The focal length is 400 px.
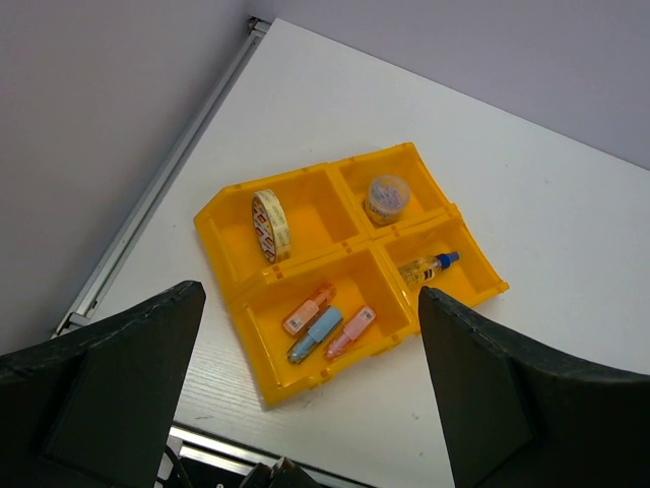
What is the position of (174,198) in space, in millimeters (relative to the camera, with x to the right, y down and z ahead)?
(-200, -65, 529)

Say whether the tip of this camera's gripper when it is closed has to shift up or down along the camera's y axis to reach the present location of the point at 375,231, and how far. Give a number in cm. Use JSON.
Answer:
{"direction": "up", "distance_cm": 3.6}

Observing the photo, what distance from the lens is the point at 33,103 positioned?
32.0 cm

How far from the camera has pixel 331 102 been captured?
679 millimetres

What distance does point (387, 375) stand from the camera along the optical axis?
0.487m

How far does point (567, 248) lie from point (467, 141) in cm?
24.6

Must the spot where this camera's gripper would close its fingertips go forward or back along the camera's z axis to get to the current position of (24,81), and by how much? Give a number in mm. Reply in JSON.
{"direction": "forward", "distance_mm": 156}

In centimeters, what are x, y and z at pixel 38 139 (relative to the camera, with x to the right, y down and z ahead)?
(-24.5, -9.2, 33.7)

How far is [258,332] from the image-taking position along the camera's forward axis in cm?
43.0

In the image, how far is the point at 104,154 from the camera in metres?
0.440

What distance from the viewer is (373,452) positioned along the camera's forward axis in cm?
44.4

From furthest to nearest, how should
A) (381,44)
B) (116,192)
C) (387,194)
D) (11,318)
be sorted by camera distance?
(381,44), (387,194), (116,192), (11,318)

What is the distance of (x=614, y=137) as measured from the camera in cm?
76.7

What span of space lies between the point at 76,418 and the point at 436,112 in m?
0.755

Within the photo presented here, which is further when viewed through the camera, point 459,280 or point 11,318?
point 459,280

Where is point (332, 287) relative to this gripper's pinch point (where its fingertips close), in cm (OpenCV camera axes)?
(1.6, 3.3, 35.9)

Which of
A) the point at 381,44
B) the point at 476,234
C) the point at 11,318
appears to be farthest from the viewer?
the point at 381,44

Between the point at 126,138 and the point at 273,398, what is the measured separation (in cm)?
34.7

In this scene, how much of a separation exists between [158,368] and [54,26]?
1.108 ft

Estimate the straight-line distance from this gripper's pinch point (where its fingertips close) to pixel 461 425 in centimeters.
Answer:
6.9

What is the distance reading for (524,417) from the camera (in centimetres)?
7.1

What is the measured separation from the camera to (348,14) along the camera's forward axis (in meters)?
0.711

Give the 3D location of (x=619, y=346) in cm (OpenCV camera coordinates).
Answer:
(43.6, 14.6, 58.5)

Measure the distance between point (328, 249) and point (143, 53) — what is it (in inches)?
12.15

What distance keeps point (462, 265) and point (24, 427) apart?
56.8 cm

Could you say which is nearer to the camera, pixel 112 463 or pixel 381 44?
pixel 112 463
